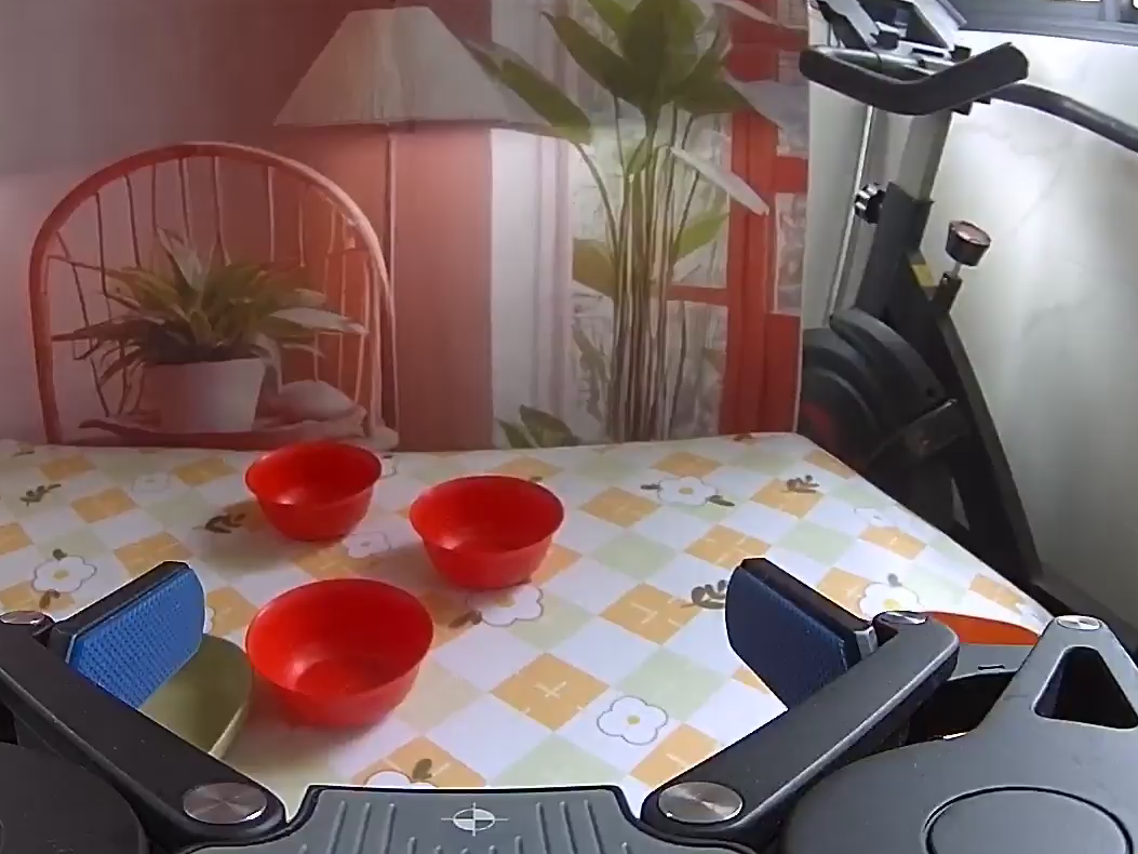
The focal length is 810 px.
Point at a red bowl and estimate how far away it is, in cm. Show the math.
Pixel: (342, 649)
Edge pixels: (246, 652), (426, 652)
Span in the image = 426 − 246 = 180 px
Real span ≈ 11.4 cm
Depth = focal length × real span / span in the image = 810 × 11.4 / 180 = 51.3 cm
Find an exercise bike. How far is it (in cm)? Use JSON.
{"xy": [894, 399], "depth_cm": 91.1}
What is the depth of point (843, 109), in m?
1.201
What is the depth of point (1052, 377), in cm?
93.2
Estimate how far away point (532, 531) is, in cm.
63.9
